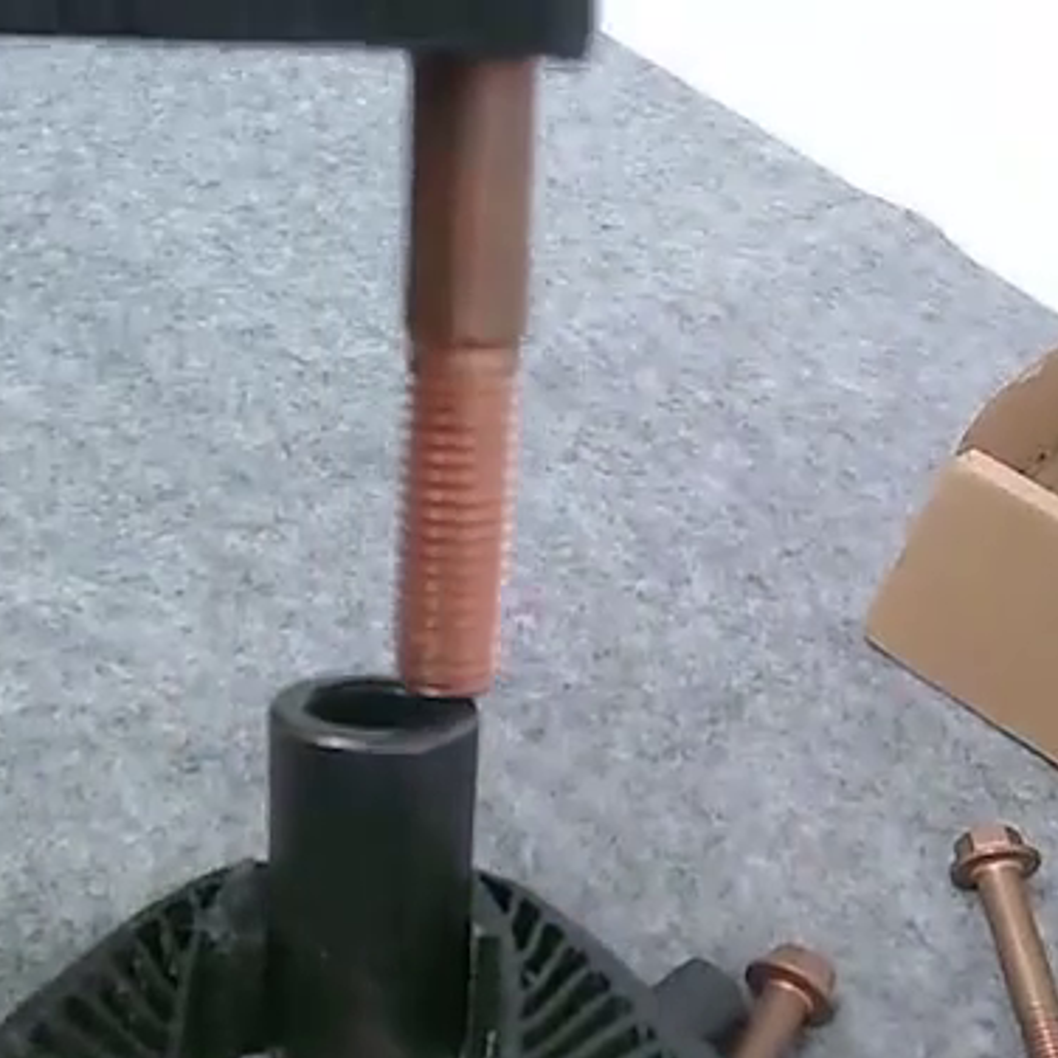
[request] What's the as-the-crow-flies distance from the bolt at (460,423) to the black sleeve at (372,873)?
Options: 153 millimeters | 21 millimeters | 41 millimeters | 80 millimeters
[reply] 41 millimeters
